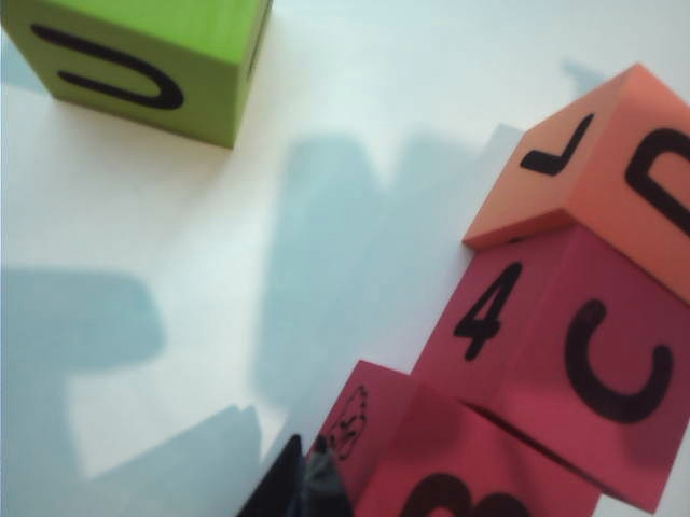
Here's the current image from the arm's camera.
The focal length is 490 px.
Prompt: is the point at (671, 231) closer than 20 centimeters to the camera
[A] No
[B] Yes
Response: [B] Yes

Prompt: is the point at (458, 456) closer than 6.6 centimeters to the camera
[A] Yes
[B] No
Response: [B] No

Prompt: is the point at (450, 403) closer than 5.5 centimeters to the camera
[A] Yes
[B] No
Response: [B] No

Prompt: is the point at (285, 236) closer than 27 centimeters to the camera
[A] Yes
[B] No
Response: [A] Yes

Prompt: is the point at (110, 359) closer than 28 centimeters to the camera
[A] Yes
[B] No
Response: [A] Yes

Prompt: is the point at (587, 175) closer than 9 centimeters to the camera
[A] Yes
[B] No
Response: [B] No

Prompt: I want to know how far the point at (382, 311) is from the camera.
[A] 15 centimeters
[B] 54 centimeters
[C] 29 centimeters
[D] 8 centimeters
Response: [A] 15 centimeters

